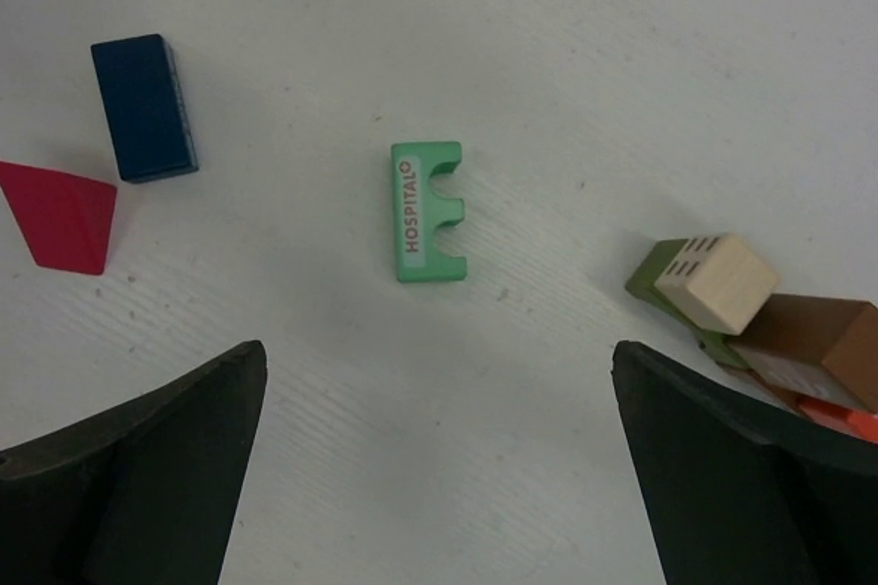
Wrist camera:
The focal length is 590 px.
1. Is the list [the red block seen at (61, 209), the green block seen at (424, 209)] already sorted by image x from smallest to largest, with x growing rightward?
Yes
2. If the camera image is displayed rotated a half-turn, which side, left or right, would the green block seen at (424, 209) be on relative to the red block seen at (61, 209)?
Left
